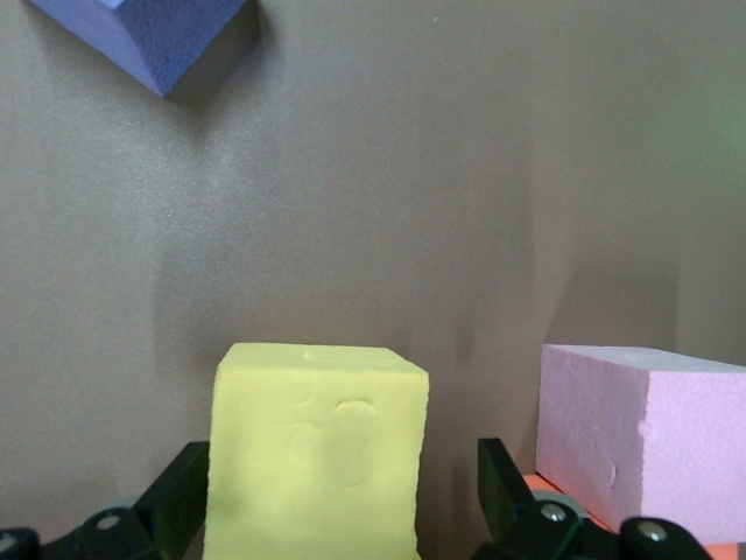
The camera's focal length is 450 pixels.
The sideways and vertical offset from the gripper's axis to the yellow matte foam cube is 0.5 cm to the left and 2.4 cm up.
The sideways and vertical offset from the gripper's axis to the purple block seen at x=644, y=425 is 9.9 cm to the right and 1.4 cm up.
